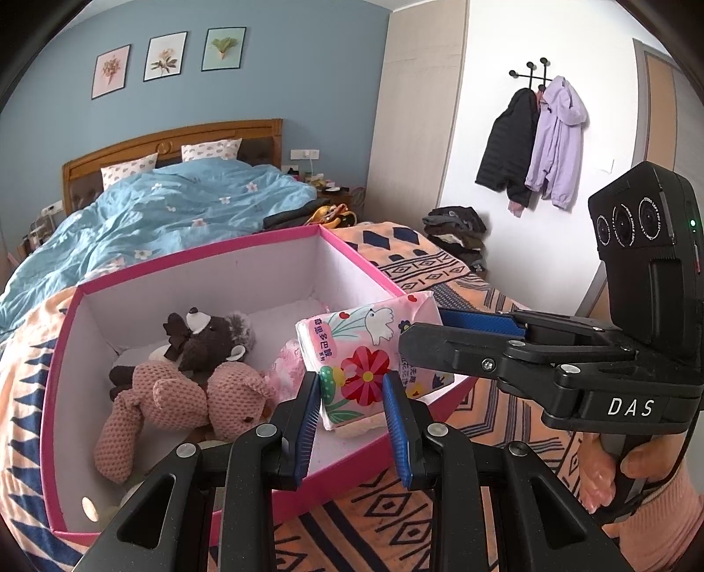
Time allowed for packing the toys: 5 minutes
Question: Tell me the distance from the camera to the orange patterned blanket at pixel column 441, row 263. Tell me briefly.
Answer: Somewhere near 50 centimeters.

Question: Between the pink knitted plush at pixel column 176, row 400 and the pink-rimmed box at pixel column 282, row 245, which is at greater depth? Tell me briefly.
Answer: the pink-rimmed box

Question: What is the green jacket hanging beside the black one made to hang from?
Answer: The jacket is lavender, not green; it hangs from a black wall hook rack.

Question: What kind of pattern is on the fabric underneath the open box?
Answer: Geometric shapes, such as triangles and zigzags

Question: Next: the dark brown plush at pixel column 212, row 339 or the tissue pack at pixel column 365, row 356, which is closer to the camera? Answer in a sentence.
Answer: Pretty sure it's the tissue pack.

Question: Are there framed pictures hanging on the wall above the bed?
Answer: Yes, there are framed pictures.

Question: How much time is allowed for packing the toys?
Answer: 5 minutes

